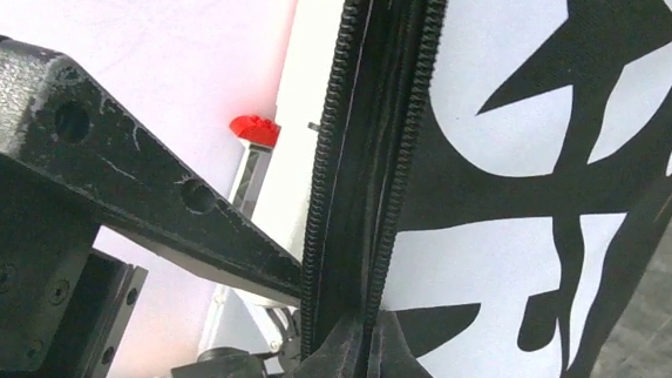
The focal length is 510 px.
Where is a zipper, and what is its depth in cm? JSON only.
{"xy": [393, 5], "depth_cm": 9.7}
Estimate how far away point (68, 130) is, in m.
0.094
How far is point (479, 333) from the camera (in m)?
0.182
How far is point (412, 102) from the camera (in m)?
0.104
